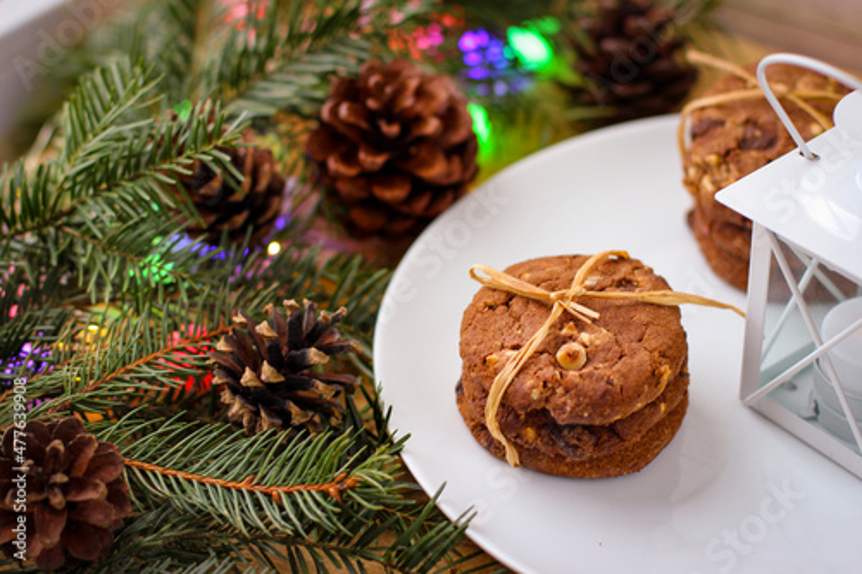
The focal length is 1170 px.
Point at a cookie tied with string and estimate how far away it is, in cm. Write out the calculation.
Position in the image: (574, 362)
Opposite edges: (464, 369), (685, 359)
Size in the image = sqrt((685 - 464)**2 + (369 - 359)**2) = 221 px
Real size ~ 6.6 cm
Depth = focal length * real size / size in the image = 1170 * 6.6 / 221 = 34.9 cm
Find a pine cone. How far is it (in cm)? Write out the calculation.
Position in the image: (393, 147)
Opposite edges: (387, 235), (402, 61)
Size in the image = sqrt((402 - 387)**2 + (235 - 61)**2) = 175 px
Real size ~ 6.3 cm
Depth = focal length * real size / size in the image = 1170 * 6.3 / 175 = 42.1 cm
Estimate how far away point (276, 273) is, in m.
0.40
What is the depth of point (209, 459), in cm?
34.8
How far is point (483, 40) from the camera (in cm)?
49.4
